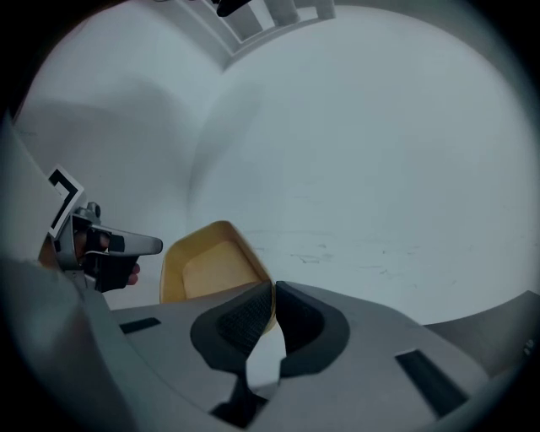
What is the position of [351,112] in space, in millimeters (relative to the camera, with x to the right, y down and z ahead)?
(167, -216, 197)

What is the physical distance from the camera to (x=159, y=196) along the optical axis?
327 millimetres

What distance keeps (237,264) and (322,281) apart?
168 millimetres

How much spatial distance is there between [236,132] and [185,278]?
36.1 centimetres

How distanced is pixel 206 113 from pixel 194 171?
0.799ft

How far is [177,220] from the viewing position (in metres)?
0.38

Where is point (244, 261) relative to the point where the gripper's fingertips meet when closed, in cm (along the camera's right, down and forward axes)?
(-2.9, 0.8, 5.5)

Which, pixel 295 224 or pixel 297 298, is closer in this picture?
pixel 297 298

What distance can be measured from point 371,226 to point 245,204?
25.9 centimetres

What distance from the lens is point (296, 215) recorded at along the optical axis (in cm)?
24.4

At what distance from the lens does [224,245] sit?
0.18m

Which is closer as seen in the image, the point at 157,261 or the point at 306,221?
the point at 306,221

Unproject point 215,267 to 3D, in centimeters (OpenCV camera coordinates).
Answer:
(-7.7, 7.2, 16.1)

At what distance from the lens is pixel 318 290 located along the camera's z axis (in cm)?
8.2

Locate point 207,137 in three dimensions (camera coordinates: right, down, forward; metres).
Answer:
(-0.216, -0.262, 0.363)

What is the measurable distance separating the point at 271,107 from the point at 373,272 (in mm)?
434

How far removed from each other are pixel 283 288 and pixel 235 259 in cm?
9.5

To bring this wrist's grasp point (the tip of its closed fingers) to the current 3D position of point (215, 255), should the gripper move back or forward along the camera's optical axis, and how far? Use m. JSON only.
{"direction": "forward", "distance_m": 0.067}

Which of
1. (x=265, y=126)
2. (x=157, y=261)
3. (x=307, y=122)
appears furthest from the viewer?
(x=157, y=261)

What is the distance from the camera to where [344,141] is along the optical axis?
20.6 centimetres

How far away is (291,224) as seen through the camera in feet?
0.81

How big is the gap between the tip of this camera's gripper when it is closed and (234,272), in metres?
0.07

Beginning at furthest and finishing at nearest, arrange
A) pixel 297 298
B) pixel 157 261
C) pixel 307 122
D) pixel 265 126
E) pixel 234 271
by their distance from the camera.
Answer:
1. pixel 157 261
2. pixel 265 126
3. pixel 307 122
4. pixel 234 271
5. pixel 297 298

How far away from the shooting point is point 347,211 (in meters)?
0.21

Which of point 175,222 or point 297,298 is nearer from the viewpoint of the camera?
point 297,298

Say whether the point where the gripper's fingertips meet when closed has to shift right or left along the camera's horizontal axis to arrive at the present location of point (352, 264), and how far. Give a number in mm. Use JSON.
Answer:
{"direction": "right", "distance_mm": 154}

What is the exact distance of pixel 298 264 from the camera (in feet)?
0.79
